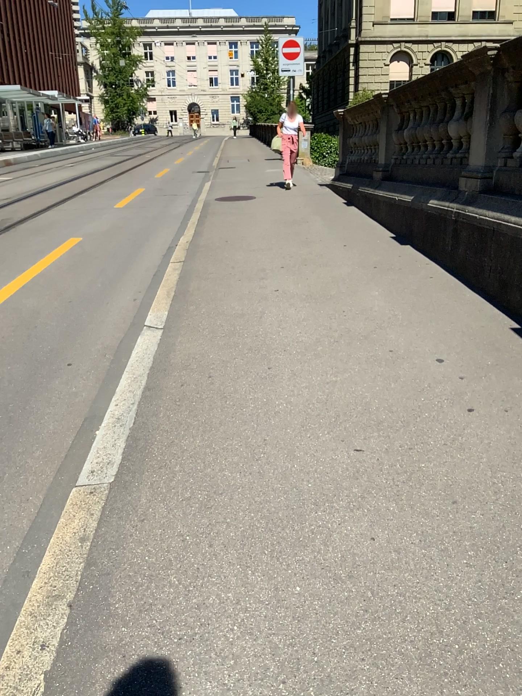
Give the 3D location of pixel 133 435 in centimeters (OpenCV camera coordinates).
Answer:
(-59, 41, 267)

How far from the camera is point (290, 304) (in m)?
4.18

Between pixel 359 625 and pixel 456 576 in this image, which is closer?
pixel 359 625

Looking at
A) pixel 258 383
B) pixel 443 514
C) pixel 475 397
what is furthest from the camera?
pixel 258 383

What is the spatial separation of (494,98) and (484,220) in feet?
3.61

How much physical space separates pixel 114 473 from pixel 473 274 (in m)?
3.14

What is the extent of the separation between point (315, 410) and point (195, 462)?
657 mm

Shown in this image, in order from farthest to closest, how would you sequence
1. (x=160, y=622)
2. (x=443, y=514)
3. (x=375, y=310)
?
1. (x=375, y=310)
2. (x=443, y=514)
3. (x=160, y=622)

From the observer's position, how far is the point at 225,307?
4207 mm

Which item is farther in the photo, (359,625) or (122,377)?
(122,377)

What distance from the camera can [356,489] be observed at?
2164mm

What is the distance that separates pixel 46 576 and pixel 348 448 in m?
1.24

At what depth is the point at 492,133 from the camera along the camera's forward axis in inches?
181

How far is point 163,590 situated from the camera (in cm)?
175

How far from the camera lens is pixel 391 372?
3100 millimetres

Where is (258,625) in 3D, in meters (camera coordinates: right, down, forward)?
(-0.01, 0.78, 1.61)

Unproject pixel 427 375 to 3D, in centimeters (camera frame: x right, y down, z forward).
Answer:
(87, 15, 306)

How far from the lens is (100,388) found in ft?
10.9

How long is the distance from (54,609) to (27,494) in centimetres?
79

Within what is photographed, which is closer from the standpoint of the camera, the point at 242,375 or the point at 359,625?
the point at 359,625

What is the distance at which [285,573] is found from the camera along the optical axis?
178cm

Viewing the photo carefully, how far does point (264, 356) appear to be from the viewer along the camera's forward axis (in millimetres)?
3373

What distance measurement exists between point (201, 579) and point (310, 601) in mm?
341
